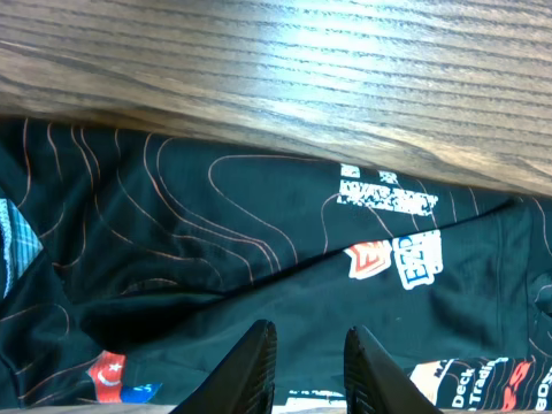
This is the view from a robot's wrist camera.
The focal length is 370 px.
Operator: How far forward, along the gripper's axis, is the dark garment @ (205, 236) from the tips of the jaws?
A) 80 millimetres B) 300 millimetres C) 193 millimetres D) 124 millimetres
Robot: A
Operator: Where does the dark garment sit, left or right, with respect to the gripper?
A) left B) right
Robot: A
